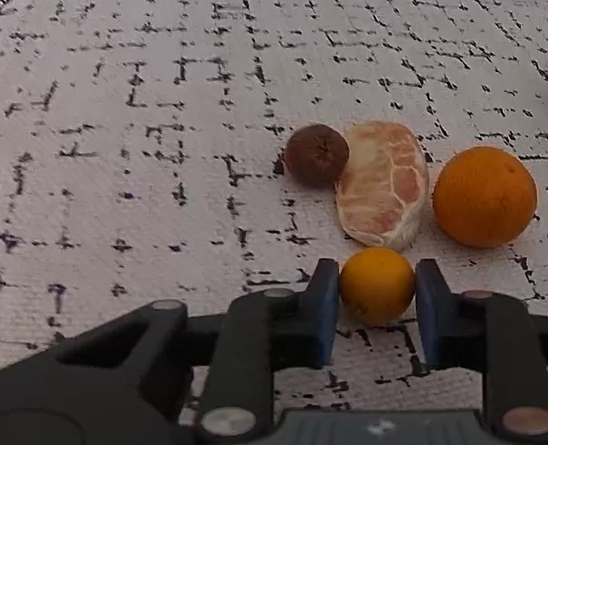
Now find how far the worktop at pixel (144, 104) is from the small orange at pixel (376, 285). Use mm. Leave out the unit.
149

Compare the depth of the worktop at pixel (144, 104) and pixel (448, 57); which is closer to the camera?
worktop at pixel (144, 104)

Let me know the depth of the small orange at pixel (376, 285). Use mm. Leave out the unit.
141

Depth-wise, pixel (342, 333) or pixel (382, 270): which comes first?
pixel (382, 270)

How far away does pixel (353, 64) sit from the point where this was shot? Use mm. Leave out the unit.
279

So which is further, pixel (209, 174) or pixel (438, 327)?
pixel (209, 174)

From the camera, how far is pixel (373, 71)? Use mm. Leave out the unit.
276

